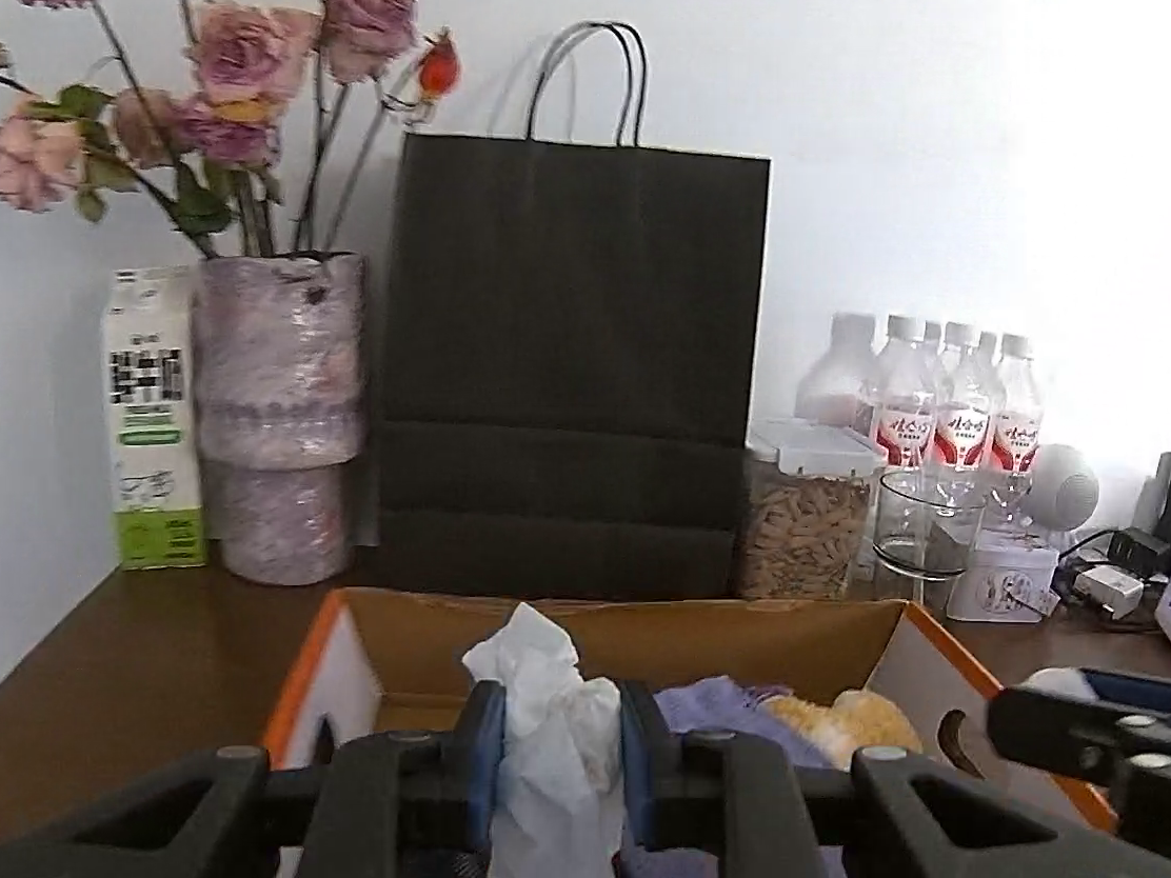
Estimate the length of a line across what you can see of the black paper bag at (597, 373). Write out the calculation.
Physical size ≈ 25.6 cm
Edges: (377, 358), (751, 385)
Size in pixels = √((751 - 377)² + (385 - 358)²) = 375 px
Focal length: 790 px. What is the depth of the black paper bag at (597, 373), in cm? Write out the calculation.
Depth = focal length · physical size / size in pixels = 790 · 25.6 / 375 = 53.9 cm
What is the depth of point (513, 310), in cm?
52.0
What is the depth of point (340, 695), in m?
0.364
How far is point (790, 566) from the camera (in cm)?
58.3
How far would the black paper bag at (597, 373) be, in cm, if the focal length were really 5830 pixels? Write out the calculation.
Depth = focal length · physical size / size in pixels = 5830 · 25.6 / 375 = 398.0 cm
